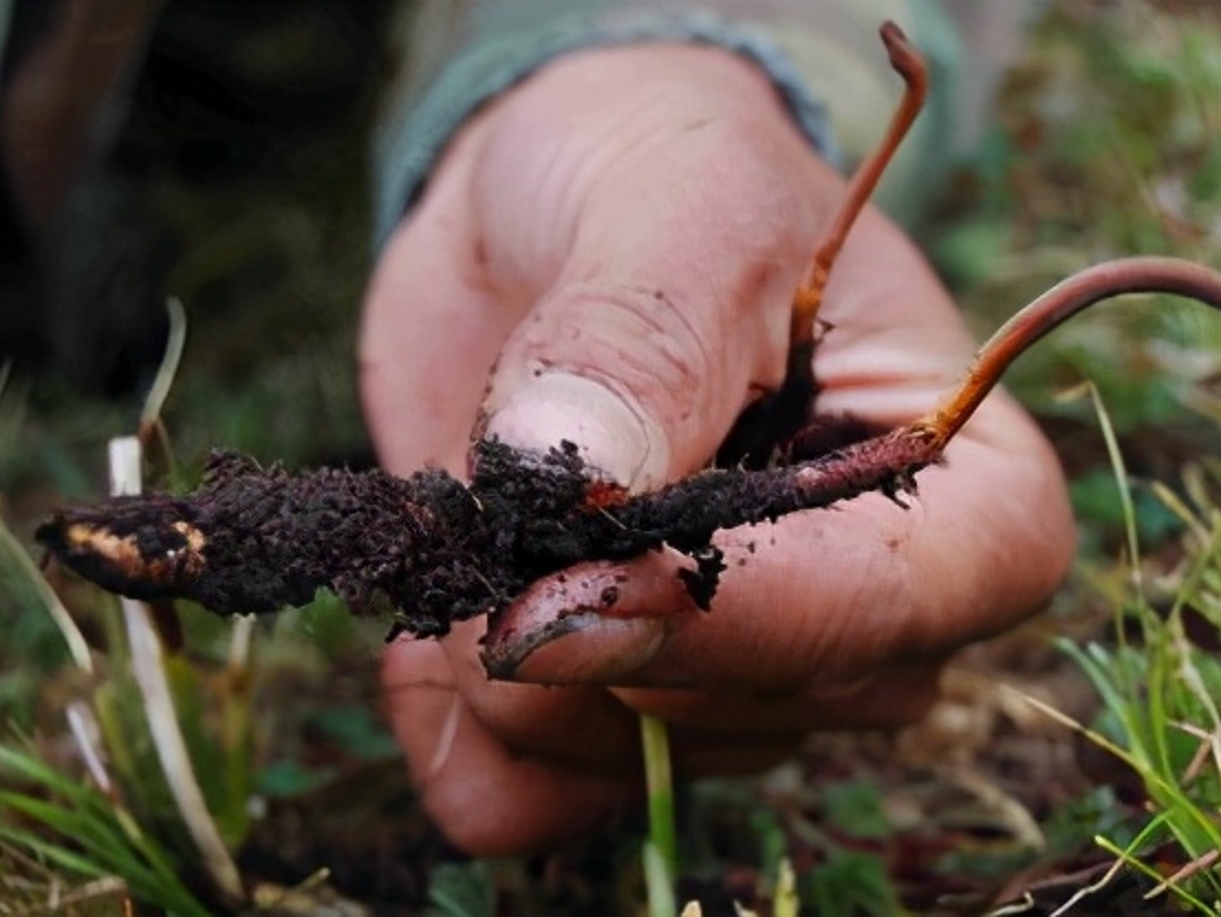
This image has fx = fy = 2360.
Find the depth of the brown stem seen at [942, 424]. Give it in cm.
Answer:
~21.3 cm.
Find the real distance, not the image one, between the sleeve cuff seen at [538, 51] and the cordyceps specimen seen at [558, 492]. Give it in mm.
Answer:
~149 mm.
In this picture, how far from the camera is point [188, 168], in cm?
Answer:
~39.6 cm.
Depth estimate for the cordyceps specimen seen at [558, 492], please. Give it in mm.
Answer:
~204 mm.
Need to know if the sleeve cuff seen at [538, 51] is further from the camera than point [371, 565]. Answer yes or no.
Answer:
Yes.
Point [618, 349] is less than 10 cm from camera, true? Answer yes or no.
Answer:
No.
